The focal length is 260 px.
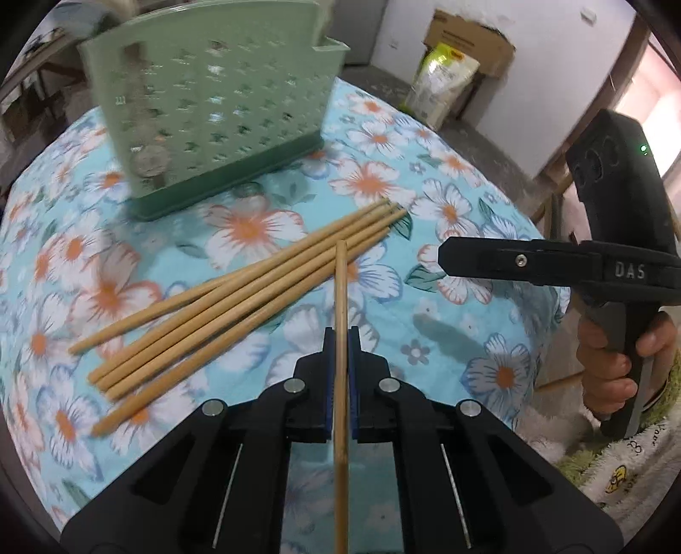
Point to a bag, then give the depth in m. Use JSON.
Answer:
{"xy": [442, 85], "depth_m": 1.067}

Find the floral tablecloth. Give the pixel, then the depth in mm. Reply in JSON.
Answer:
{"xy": [426, 340], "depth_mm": 150}

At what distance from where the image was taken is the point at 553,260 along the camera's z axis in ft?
0.259

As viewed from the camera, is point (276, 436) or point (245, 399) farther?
point (245, 399)

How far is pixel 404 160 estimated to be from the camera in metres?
0.235

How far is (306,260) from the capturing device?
5.97 inches

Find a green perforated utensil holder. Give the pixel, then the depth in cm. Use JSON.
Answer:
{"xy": [212, 107], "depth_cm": 12.1}

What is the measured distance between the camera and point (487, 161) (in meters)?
1.281

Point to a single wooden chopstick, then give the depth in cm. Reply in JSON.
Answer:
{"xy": [340, 298], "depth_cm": 13.8}

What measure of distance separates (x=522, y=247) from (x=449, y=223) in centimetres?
11.8

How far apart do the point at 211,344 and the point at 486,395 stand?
0.546 ft

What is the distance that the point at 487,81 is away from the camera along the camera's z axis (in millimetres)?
1184

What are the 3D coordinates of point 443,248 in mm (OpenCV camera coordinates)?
(48, -11, 117)

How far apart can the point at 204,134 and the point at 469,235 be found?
21.6 centimetres

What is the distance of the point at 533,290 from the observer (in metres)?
0.188

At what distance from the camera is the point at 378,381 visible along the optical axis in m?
0.082

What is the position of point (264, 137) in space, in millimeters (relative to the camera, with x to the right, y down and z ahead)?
(-59, -100, 172)

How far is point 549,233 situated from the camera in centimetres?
42.9

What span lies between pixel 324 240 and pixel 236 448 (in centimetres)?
12.5

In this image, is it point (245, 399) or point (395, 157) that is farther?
point (395, 157)

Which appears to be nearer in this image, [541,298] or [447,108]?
[541,298]
